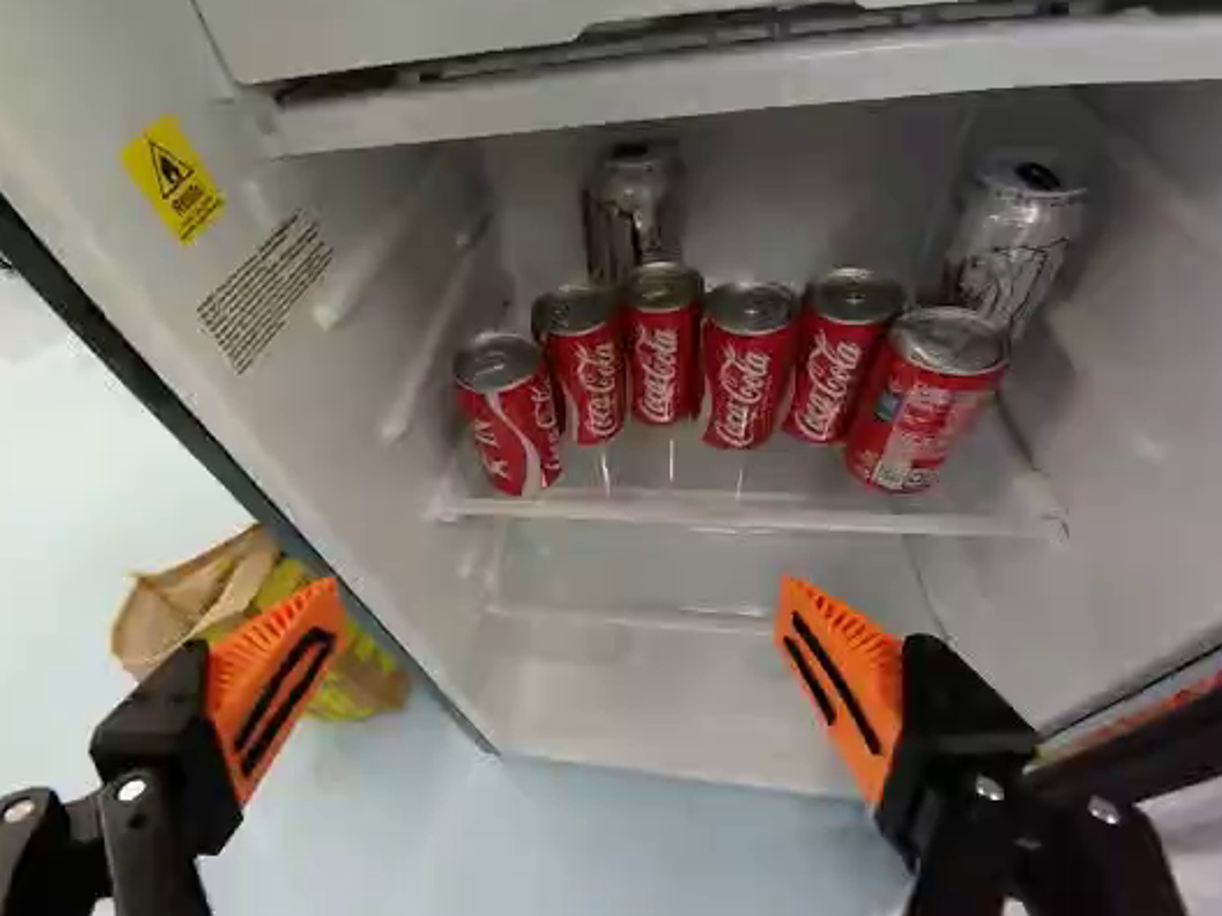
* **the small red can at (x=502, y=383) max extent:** 10.7 centimeters
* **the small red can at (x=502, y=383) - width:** 4.9 centimeters
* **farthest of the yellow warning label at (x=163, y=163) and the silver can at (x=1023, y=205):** the silver can
